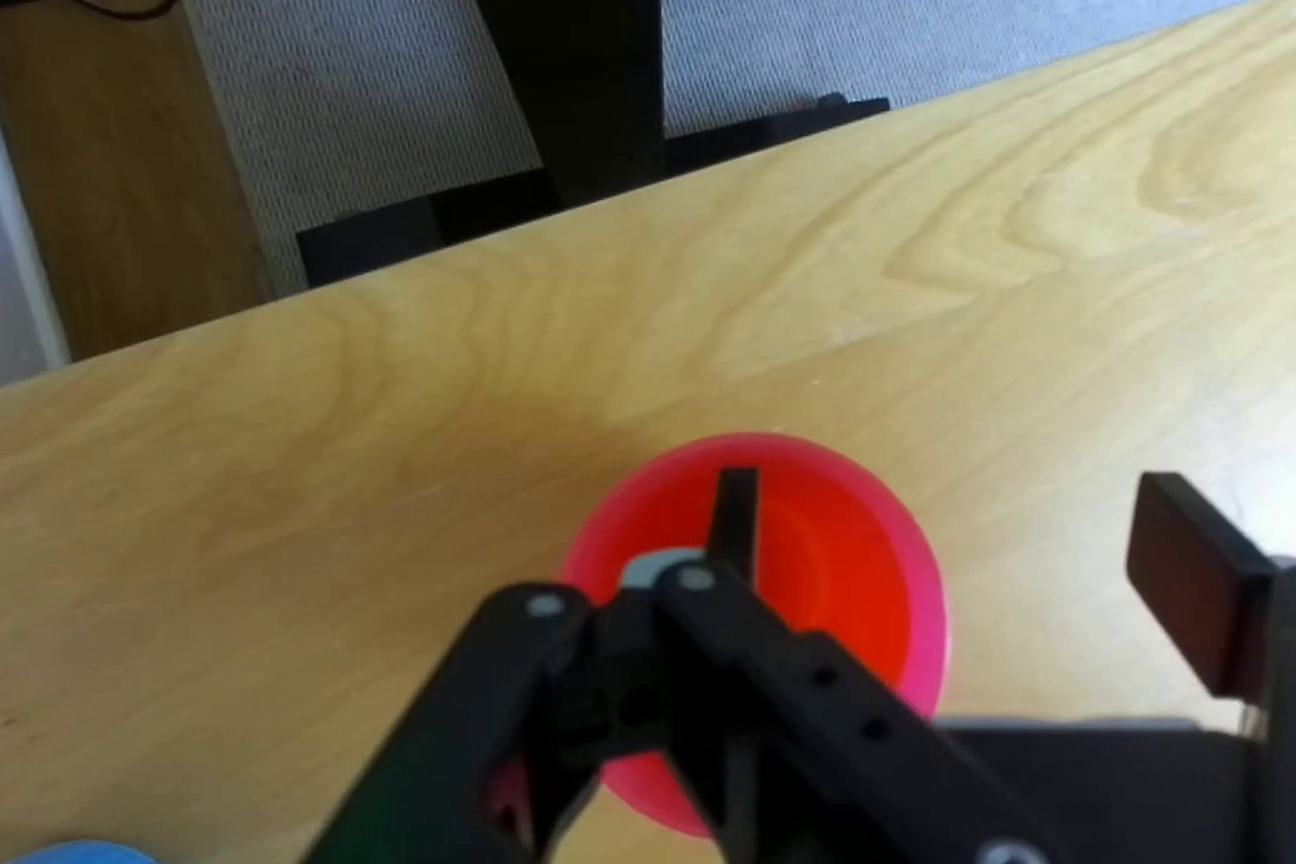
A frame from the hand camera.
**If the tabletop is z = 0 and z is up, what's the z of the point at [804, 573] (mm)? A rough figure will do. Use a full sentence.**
The point at [804, 573] is 85 mm above the tabletop.

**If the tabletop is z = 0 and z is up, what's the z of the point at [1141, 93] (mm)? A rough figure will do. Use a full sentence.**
Relative to the tabletop, the height of the point at [1141, 93] is 0 mm.

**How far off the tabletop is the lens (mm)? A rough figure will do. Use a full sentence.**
The camera is 279 mm above the tabletop.

